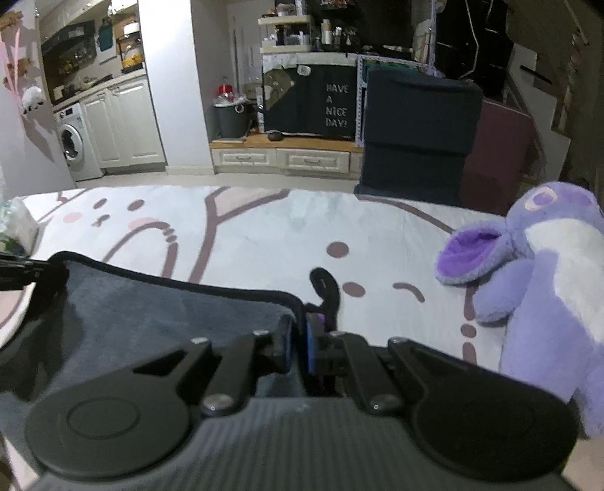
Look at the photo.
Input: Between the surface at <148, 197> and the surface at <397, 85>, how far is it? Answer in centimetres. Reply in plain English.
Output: That's roughly 71.6 cm.
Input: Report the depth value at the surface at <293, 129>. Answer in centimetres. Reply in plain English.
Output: It's roughly 174.3 cm from the lens.
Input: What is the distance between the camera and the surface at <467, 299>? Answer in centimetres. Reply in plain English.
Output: 19.5 cm, roughly.
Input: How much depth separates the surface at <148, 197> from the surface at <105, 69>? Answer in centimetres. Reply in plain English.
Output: The surface at <105, 69> is 145.7 cm farther back.
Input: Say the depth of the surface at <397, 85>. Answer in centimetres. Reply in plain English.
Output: Maybe 66.4 cm.
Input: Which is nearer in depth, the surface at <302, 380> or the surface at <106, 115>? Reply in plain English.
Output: The surface at <302, 380> is the nearer one.
